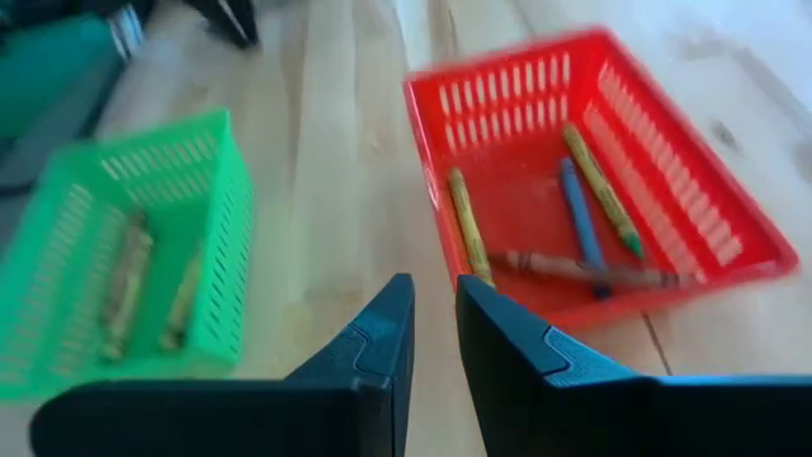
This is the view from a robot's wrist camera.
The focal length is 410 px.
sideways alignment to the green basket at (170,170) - 6.3 inches to the left
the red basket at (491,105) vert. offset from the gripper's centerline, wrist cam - 1.5 inches up
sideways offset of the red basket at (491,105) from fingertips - 1.6 inches to the right
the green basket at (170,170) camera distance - 10.4 inches
